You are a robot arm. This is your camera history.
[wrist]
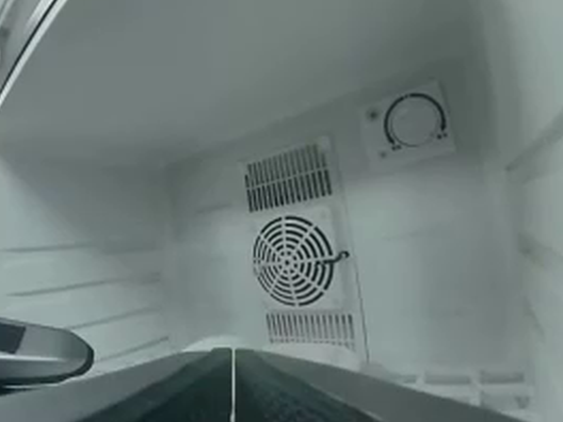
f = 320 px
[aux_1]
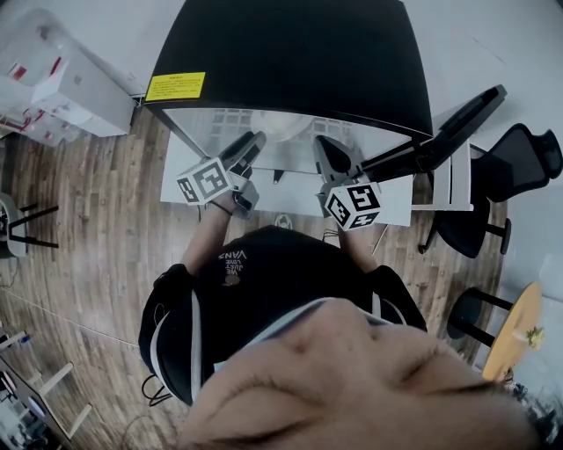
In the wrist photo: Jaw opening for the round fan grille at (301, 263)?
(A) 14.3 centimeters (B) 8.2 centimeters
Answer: (B)
